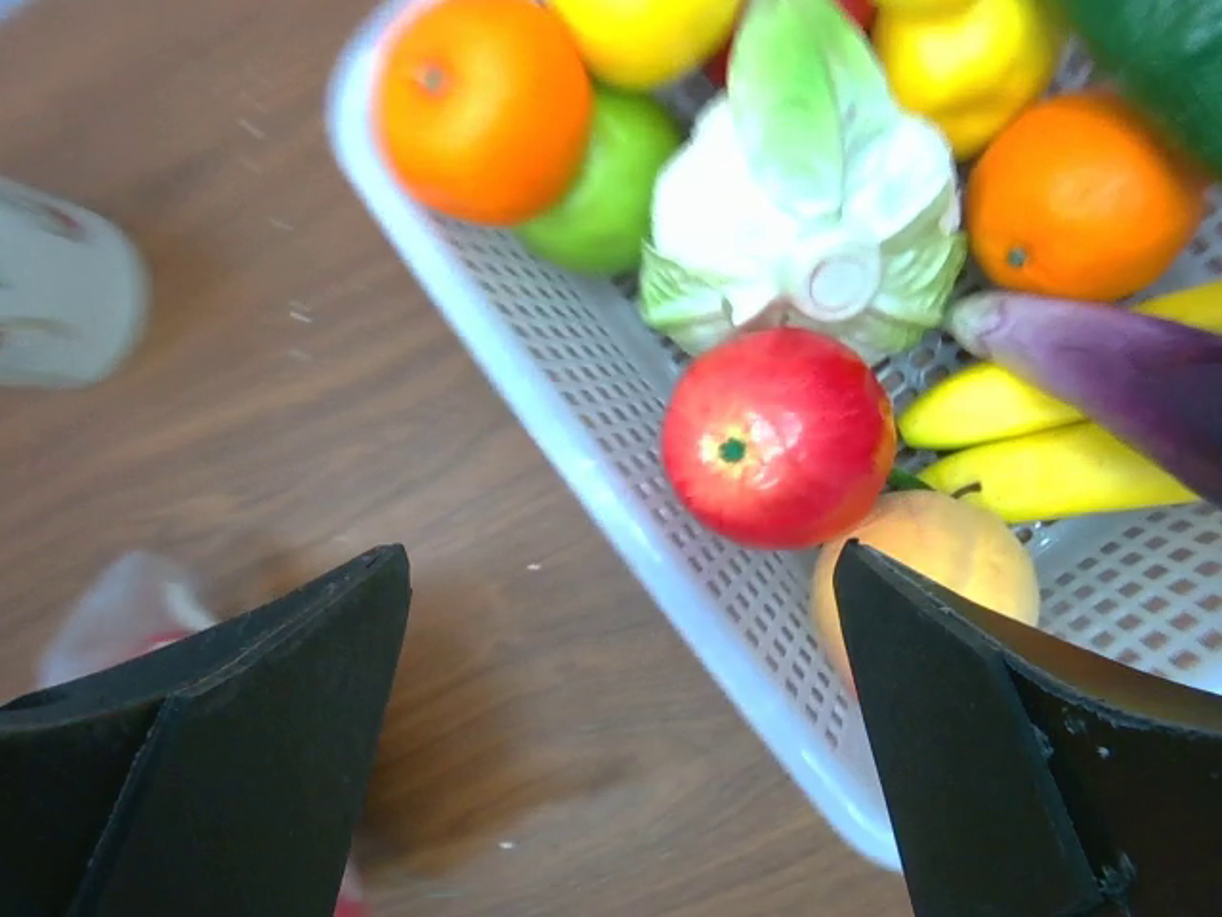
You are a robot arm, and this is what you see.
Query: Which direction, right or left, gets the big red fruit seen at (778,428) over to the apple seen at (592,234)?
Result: left
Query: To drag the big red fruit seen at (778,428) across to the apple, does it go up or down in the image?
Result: up
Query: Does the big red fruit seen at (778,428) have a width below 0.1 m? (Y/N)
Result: Y
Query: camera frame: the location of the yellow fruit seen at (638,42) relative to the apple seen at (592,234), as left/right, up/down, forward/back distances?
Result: right by 0.017 m, then up by 0.045 m, then back by 0.049 m
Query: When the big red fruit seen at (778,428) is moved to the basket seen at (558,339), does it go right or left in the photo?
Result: left
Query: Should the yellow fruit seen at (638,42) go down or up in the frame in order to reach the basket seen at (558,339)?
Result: down
